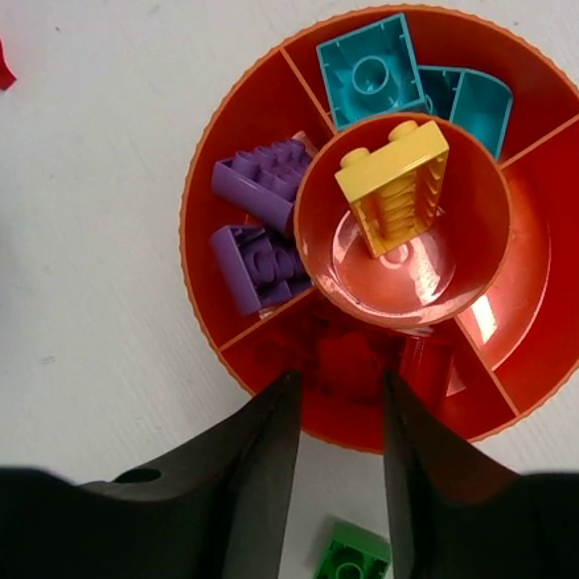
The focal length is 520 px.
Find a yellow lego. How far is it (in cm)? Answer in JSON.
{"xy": [394, 185], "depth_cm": 14.9}
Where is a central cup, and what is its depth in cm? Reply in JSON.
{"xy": [402, 278], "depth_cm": 16.8}
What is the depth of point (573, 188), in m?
0.186
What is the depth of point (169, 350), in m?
0.273
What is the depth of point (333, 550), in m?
0.255
